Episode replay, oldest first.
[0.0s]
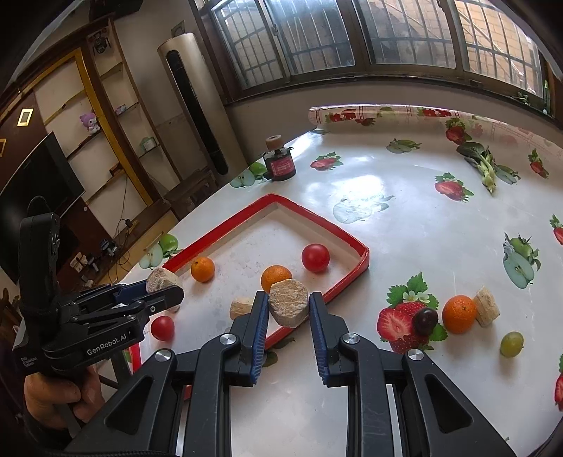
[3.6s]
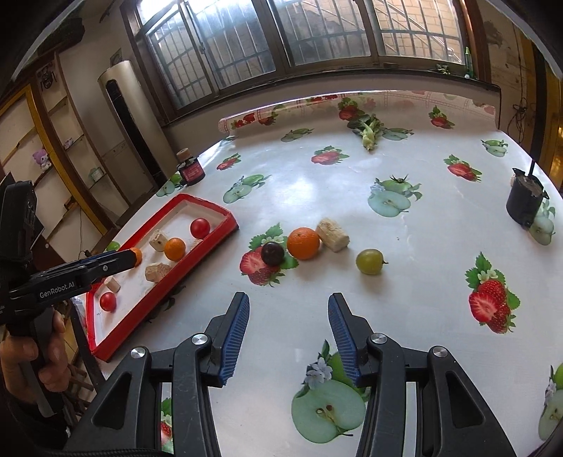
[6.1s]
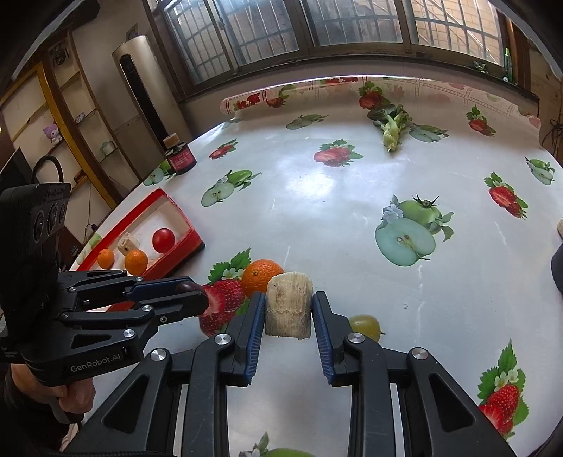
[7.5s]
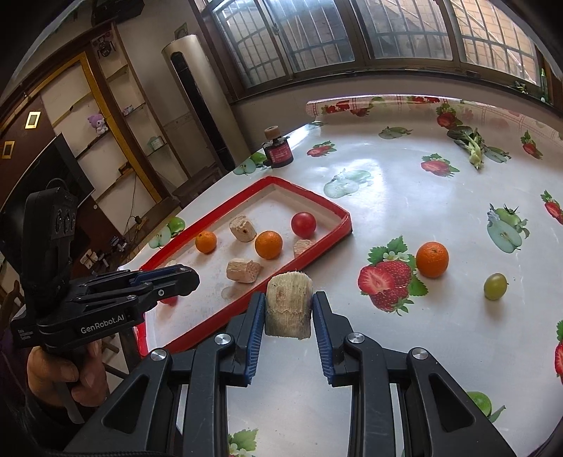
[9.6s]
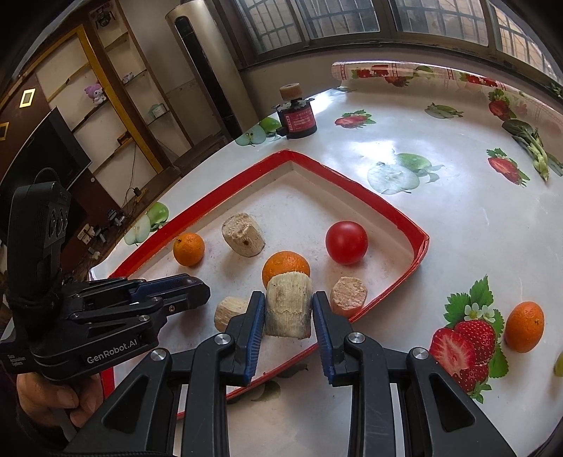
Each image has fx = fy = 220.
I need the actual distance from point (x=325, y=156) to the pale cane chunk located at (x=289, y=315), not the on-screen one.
Approximately 23.1 centimeters.
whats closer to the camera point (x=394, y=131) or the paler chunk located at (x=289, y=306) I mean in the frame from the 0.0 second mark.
That would be the paler chunk located at (x=289, y=306).
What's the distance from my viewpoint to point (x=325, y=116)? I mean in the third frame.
Approximately 43.1 centimeters.
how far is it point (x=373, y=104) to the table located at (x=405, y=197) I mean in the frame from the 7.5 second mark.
I'd say 33.9 centimeters.
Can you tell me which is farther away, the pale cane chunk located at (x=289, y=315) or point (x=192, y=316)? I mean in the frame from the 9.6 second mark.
Point (x=192, y=316) is further.
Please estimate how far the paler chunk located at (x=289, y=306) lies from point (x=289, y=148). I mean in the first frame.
Looks like 37.5 centimeters.
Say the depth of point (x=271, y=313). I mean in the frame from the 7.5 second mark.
11.2 centimeters from the camera.
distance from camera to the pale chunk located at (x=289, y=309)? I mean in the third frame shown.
Roughly 11.1 centimeters.
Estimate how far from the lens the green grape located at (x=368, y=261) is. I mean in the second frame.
19.8 centimeters, roughly.
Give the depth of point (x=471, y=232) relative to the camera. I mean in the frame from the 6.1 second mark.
About 16.1 centimeters from the camera.
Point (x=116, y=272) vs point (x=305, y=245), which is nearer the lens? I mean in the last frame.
Looks like point (x=305, y=245).
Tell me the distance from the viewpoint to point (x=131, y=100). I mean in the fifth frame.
Its depth is about 117.4 centimeters.
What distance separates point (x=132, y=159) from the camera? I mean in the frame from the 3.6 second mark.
168.2 centimeters or so.
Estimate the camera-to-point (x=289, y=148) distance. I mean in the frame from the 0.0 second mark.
About 41.3 centimeters from the camera.
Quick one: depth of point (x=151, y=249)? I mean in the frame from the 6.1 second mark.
Depth: 27.0 centimeters.
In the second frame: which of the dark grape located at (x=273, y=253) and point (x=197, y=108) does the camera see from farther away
Point (x=197, y=108), I'd say.
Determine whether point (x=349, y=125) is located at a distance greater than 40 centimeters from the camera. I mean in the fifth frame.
No.
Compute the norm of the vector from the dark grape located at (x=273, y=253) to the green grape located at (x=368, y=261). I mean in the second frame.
I'd say 10.3 centimeters.
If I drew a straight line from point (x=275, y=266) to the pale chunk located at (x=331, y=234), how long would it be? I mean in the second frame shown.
Roughly 7.4 centimeters.
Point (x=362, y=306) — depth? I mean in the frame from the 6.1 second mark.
Somewhere near 15.5 centimeters.
